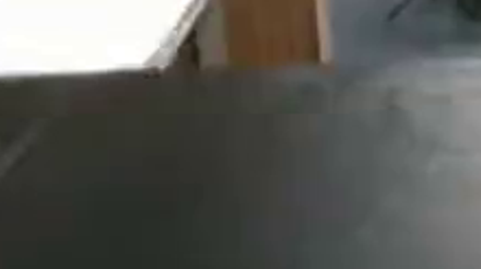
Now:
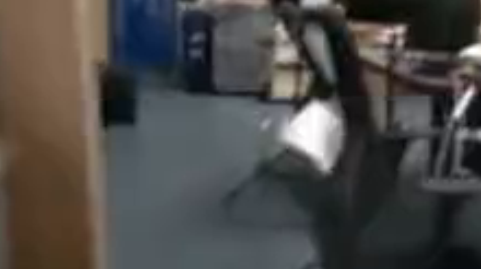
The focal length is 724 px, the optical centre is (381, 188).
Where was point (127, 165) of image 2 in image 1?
out of view
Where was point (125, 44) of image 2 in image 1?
out of view
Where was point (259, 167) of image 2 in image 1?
out of view
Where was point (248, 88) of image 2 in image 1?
out of view
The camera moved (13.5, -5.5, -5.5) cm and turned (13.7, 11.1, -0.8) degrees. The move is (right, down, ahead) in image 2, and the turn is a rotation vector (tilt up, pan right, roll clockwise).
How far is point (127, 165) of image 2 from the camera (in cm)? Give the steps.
In image 1: out of view, so can't triangulate
Depth: about 400.8 cm
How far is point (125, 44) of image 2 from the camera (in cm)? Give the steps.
In image 1: out of view, so can't triangulate
Depth: about 671.3 cm
